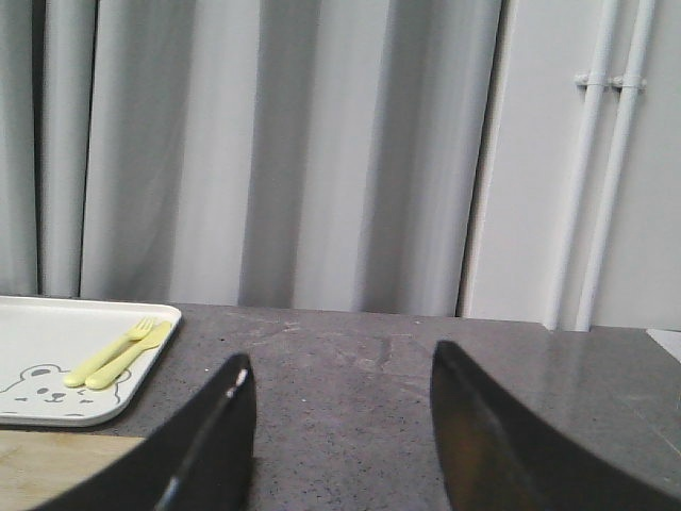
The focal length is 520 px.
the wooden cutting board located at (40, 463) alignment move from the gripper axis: 22 cm to the left and 21 cm down
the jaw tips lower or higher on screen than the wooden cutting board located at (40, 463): higher
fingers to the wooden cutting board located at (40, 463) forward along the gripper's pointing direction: 20 cm
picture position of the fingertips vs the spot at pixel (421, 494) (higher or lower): higher
